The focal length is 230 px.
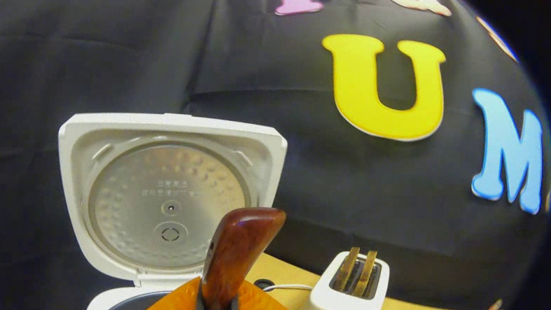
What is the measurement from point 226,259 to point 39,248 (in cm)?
97.3

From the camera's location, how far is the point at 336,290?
0.924 feet

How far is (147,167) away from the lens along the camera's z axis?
0.18m

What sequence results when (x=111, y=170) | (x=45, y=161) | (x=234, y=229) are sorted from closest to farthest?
(x=234, y=229)
(x=111, y=170)
(x=45, y=161)

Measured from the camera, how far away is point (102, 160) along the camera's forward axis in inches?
6.06

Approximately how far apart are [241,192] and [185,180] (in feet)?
0.21

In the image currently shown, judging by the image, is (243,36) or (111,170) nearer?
(111,170)

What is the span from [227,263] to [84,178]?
0.16 metres

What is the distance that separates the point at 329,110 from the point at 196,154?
1.509ft

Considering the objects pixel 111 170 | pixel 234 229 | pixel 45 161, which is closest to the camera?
pixel 234 229

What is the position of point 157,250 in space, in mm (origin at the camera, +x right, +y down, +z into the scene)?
(-127, 119, 202)

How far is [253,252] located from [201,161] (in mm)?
134

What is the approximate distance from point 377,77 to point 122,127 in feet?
1.91

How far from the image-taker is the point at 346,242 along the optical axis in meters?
0.54

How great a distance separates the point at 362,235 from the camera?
51.5 cm

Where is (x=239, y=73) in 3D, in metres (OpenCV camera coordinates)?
(-0.102, -0.303, 0.688)

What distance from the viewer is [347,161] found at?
1.822 ft

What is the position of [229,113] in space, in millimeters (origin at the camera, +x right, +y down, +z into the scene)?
(-138, -153, 695)

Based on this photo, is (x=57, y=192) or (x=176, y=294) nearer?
(x=176, y=294)

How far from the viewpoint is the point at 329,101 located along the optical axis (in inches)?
22.87

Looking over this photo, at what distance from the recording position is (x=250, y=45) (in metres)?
0.68

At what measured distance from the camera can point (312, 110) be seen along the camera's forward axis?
1.978ft

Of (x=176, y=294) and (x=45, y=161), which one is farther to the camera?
(x=45, y=161)
